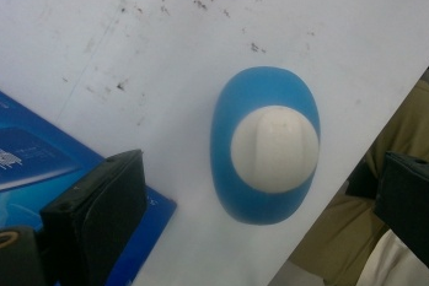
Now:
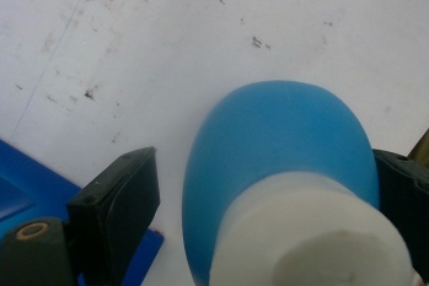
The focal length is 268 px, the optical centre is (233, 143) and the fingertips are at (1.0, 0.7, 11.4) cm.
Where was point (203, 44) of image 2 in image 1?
[212, 48]
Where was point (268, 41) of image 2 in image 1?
[264, 46]
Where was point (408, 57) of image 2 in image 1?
[374, 60]
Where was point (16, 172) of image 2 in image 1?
[64, 145]
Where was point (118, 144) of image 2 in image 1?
[142, 126]
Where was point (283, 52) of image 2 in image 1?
[275, 55]
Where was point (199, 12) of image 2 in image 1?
[210, 23]
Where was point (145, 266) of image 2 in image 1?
[158, 230]
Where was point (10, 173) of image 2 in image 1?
[60, 145]
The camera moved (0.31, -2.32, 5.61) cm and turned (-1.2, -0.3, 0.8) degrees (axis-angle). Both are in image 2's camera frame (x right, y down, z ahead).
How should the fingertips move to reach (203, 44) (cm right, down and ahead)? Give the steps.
Same point in image 1: (212, 48)
Lens distortion: small
Corrected for the turn = (212, 48) rotated by (1.2, 0.3, -0.8) degrees = (212, 42)
Disparity in x = 212 - 203 = 9 px, too small to triangulate
Depth by eye ~ 21.6 cm
Right of the camera = (x - centre x) * depth / focal length = (203 - 233) * 21.6 / 268 = -2.4 cm
Down from the camera = (y - centre y) * depth / focal length = (44 - 143) * 21.6 / 268 = -8.0 cm
Offset = (right, down, depth) - fingertips = (-2.4, -8.0, 21.6) - (1.0, 0.7, 11.4) = (-3.4, -8.7, 10.2) cm
Between the fingers? no
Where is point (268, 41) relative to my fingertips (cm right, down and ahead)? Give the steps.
Same point in image 1: (264, 46)
Lens distortion: small
Corrected for the turn = (264, 46) rotated by (1.2, 0.3, -0.8) degrees = (264, 39)
Disparity in x = 264 - 268 = -4 px, too small to triangulate
Depth by eye ~ 21.6 cm
Right of the camera = (x - centre x) * depth / focal length = (268 - 233) * 21.6 / 268 = 2.8 cm
Down from the camera = (y - centre y) * depth / focal length = (41 - 143) * 21.6 / 268 = -8.2 cm
Offset = (right, down, depth) - fingertips = (2.8, -8.2, 21.6) - (1.0, 0.7, 11.4) = (1.8, -8.9, 10.2) cm
Between the fingers? no
